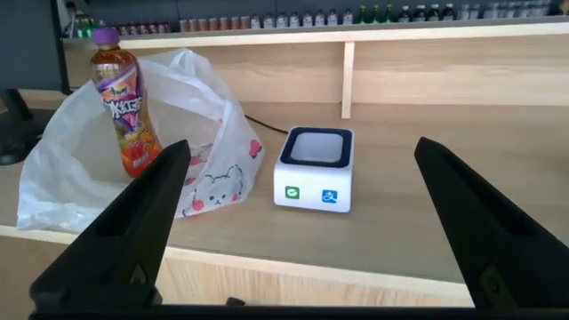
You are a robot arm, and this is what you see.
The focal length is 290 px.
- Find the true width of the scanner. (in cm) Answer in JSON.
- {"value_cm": 9.4}
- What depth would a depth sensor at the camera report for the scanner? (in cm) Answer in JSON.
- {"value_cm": 35.1}
